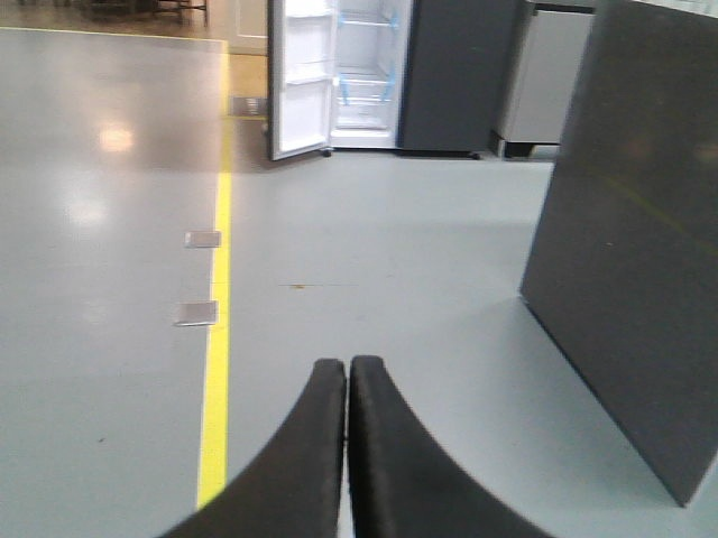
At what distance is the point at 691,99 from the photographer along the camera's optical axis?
3.678ft

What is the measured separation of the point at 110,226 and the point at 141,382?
0.858m

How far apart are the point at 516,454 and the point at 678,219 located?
2.019ft

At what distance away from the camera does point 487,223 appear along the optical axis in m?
2.293

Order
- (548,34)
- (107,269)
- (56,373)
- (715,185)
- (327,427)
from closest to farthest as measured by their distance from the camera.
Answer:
(327,427)
(715,185)
(56,373)
(107,269)
(548,34)

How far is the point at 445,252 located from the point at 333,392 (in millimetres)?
1985

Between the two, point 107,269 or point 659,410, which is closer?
point 659,410

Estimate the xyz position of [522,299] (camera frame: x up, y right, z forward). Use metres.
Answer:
(-0.174, 0.575, 1.805)

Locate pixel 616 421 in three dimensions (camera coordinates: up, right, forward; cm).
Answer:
(-43.1, 66.4, 136.6)

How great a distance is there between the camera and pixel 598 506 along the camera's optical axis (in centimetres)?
114.3

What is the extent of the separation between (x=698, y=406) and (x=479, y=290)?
2.545 feet

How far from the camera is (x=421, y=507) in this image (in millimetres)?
66

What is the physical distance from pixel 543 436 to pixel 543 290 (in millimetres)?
510

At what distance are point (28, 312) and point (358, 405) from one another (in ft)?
5.628

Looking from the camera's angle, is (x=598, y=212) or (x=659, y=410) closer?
(x=659, y=410)

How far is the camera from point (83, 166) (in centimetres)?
247.9

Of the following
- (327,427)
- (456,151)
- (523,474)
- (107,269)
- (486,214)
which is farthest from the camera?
(456,151)

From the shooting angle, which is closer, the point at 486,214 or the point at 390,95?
the point at 486,214

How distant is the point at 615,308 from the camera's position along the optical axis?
4.495 ft

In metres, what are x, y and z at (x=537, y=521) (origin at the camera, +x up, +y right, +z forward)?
(-0.545, 0.381, 1.103)

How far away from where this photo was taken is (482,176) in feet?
9.092

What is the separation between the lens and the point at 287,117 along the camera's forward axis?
2531 millimetres

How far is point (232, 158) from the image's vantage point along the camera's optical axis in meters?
2.701
